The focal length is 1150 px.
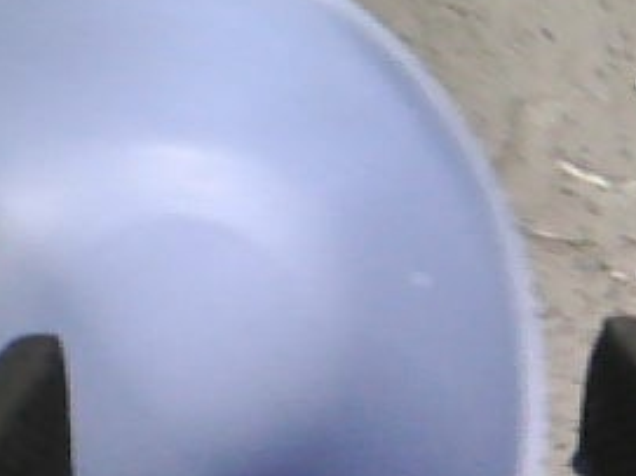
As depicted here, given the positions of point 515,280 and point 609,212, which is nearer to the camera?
point 515,280

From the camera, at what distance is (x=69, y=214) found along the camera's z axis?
25.1 centimetres

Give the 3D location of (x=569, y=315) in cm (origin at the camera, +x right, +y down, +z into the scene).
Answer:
(5.2, 1.6, 24.1)

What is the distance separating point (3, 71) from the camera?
22.8 centimetres

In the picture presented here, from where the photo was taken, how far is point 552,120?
24.5 centimetres

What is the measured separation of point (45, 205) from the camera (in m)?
0.251

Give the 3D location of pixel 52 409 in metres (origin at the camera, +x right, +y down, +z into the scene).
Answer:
(-0.024, 0.015, 0.106)

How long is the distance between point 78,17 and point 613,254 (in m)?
0.119

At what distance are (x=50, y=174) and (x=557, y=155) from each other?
109 millimetres

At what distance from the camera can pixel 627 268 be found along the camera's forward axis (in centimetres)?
24.1

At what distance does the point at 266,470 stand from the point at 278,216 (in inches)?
2.00

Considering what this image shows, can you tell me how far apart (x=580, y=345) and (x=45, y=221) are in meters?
0.116

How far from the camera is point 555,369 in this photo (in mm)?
241

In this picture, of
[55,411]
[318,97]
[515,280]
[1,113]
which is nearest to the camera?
[55,411]

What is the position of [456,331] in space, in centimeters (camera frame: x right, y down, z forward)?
(2.4, 1.6, 20.3)

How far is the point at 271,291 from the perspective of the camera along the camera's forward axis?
24.3 centimetres

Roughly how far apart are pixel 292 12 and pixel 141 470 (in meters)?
0.104

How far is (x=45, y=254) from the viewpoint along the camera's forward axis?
25.1cm

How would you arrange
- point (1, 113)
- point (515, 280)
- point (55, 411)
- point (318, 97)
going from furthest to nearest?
1. point (1, 113)
2. point (318, 97)
3. point (515, 280)
4. point (55, 411)

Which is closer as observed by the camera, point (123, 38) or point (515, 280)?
point (515, 280)

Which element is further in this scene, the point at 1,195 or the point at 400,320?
the point at 1,195

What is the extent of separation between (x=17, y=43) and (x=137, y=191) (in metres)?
0.044

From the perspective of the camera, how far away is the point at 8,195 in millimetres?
249
